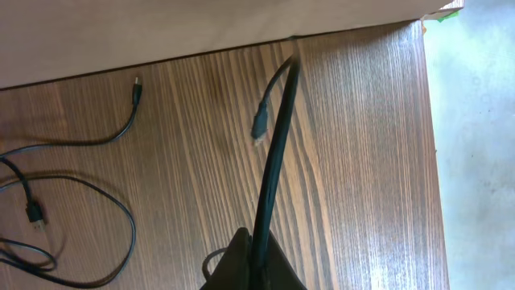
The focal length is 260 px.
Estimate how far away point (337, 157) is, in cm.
30.2
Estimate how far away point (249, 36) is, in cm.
25.7
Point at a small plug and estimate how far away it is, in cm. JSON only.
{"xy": [35, 213], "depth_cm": 28.7}
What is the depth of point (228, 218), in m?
0.302
